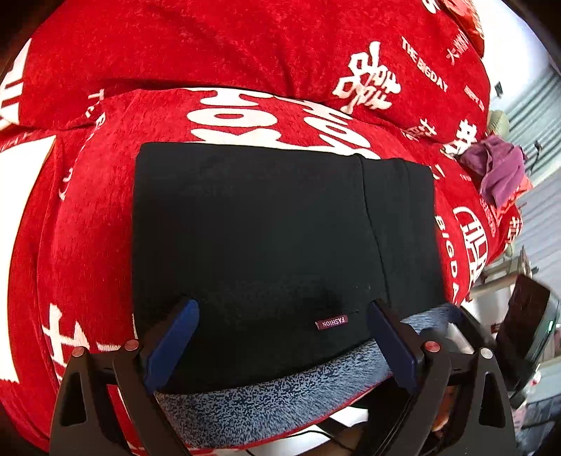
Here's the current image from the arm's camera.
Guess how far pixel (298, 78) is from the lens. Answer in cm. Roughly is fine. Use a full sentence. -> Pixel (298, 78) appears at a camera distance of 34 centimeters.
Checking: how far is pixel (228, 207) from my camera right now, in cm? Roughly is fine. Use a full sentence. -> Measured from the camera, pixel (228, 207) is 13 centimeters away.
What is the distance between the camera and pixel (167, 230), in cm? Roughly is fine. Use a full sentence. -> From the lens, pixel (167, 230) is about 12 centimeters away.
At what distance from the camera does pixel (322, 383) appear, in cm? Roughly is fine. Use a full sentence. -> In camera coordinates, pixel (322, 383) has a depth of 11 centimeters.
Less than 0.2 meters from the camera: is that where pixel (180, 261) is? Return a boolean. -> True
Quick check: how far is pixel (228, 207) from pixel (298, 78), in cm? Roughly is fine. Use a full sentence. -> A string stretched from pixel (228, 207) to pixel (298, 78) would measure 36 centimeters.
